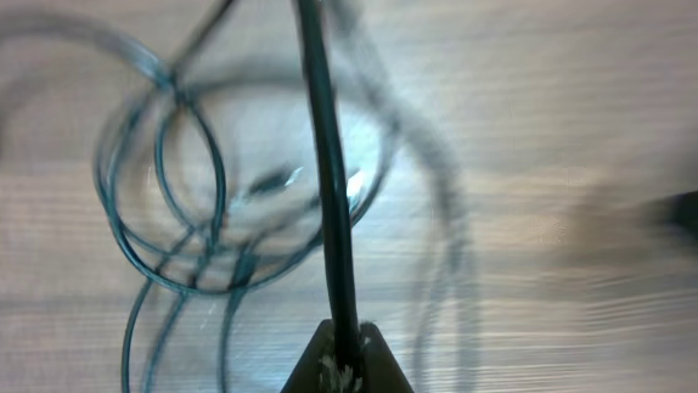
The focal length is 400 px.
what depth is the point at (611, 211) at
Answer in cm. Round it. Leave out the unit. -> 27
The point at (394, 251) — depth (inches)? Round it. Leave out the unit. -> 10
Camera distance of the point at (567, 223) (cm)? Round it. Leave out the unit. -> 27
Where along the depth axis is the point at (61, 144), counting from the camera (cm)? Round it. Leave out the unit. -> 23
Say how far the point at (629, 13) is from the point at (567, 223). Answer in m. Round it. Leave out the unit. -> 0.15
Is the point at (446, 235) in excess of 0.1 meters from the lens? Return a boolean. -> True
